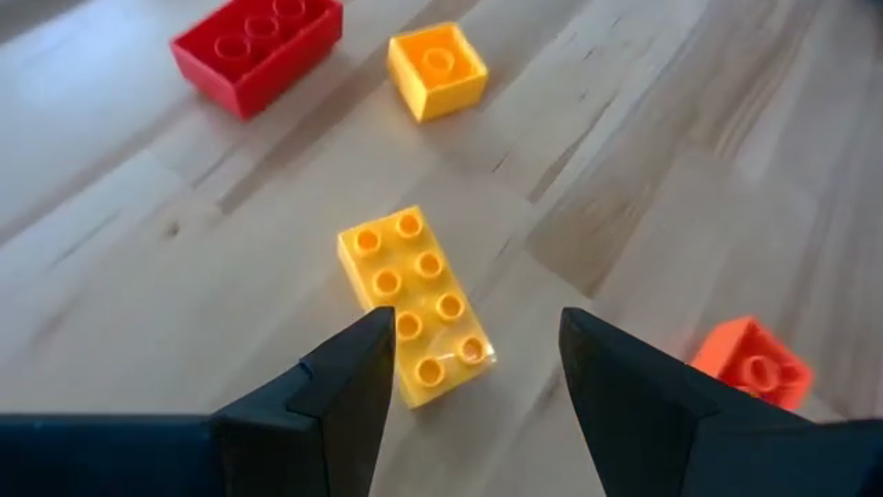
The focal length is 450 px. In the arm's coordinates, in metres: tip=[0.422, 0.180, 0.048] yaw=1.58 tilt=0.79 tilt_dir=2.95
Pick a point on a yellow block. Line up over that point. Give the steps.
Yellow block: at (418, 304)
Spot straight below the gripper: (451, 362)
Error right in the picture ≈ -0.011 m
Error up in the picture ≈ 0.019 m
Picture right, in the arm's axes = (cos(yaw), sin(yaw)) = (cos(1.58), sin(1.58)) = (-0.009, 1.000)
Picture up, in the arm's axes = (-sin(yaw), cos(yaw)) = (-1.000, -0.009)
Move = error right · picture right + error up · picture up = -0.011 · (-0.009, 1.000) + 0.019 · (-1.000, -0.009) = (-0.019, -0.011) m
Goal = tip + move = (0.422, 0.180) + (-0.019, -0.011) = (0.403, 0.169) m
Distance to move = √((-0.019)² + (-0.011)²) = 0.022 m
Already lined up (within 0.02 m)? 0.022 ≥ 0.02, so no
